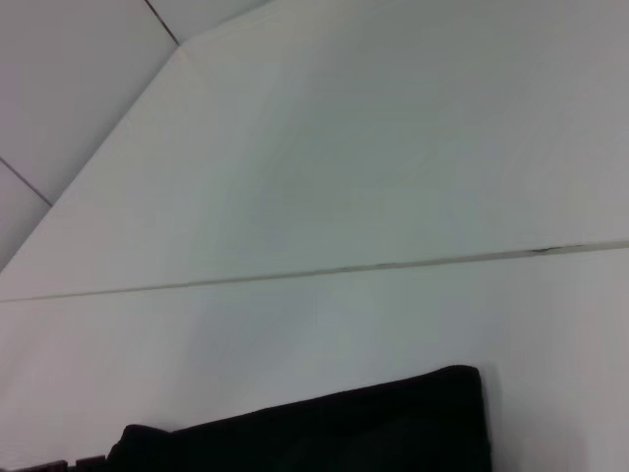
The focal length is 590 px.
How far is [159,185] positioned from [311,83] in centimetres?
21.7

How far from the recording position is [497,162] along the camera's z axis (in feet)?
1.406

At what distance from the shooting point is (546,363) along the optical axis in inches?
11.97

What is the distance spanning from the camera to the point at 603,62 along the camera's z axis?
44.4 centimetres

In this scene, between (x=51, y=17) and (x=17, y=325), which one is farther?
(x=51, y=17)

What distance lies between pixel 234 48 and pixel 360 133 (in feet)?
1.450

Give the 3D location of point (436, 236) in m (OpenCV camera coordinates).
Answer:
(0.080, -0.001, 0.409)

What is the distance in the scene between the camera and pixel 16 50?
0.845 meters

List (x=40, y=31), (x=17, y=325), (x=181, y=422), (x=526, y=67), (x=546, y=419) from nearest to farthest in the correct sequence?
(x=546, y=419)
(x=181, y=422)
(x=526, y=67)
(x=17, y=325)
(x=40, y=31)

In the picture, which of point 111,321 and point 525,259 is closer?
point 525,259

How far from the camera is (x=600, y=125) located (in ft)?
1.316

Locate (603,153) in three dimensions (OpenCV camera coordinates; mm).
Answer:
(180, -54, 382)

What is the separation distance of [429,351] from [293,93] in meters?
0.431

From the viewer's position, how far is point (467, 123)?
0.479 m

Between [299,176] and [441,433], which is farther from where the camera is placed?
[299,176]

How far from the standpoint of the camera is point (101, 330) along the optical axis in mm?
556

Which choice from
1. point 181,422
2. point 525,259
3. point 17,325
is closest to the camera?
point 525,259

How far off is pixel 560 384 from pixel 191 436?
23.4 centimetres

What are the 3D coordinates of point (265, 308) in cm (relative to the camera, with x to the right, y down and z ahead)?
(-4.1, 5.3, 45.2)

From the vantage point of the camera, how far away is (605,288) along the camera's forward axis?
12.44 inches

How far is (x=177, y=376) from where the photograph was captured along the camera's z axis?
0.451 m

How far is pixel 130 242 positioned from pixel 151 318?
155 mm

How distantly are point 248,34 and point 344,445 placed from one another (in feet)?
2.444
